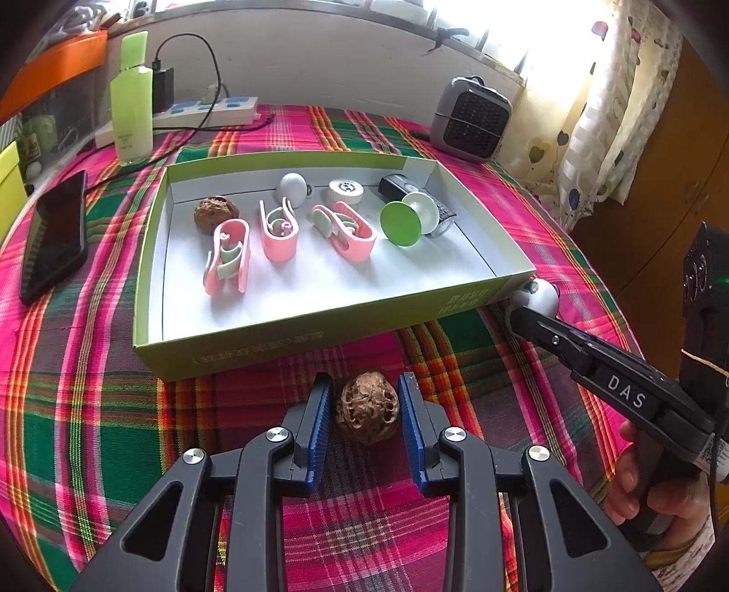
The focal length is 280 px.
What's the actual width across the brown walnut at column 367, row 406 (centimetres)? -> Maybe 2.7cm.
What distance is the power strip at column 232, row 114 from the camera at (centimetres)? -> The camera is 27.0cm from the power strip at column 232, row 114.
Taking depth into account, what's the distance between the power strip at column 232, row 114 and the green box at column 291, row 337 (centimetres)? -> 33.7cm
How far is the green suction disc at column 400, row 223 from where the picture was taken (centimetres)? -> Approximately 18.7cm.
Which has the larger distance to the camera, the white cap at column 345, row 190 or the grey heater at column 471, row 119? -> The grey heater, it's more distant.
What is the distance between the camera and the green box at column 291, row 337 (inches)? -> It's 4.6in away.
